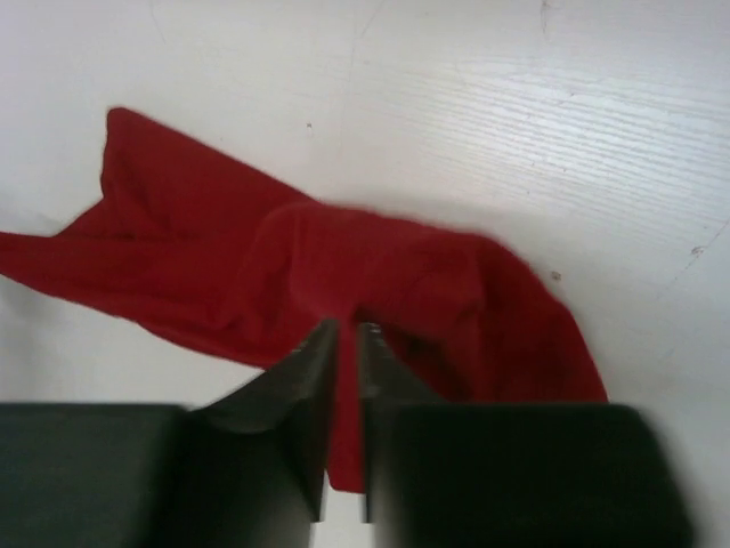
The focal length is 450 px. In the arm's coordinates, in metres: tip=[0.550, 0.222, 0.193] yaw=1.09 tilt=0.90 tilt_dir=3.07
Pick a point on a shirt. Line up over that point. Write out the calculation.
Shirt: pixel (376, 287)
Spot straight below the gripper: (463, 289)
Gap right in the picture ≈ -0.054 m
Gap up in the picture ≈ 0.000 m
Picture right, in the arm's axes = (cos(yaw), sin(yaw)) = (cos(1.09), sin(1.09)) = (0.462, 0.887)
Picture up, in the arm's axes = (-sin(yaw), cos(yaw)) = (-0.887, 0.462)
Move = gap right × picture right + gap up × picture up = -0.054 × (0.462, 0.887) + 0.000 × (-0.887, 0.462) = (-0.025, -0.048) m
Target = tip + move = (0.550, 0.222) + (-0.025, -0.048) = (0.525, 0.174) m
Distance to move = √((-0.025)² + (-0.048)²) = 0.054 m
Lined up before the move (within 0.02 m)? 0.054 ≥ 0.02, so no
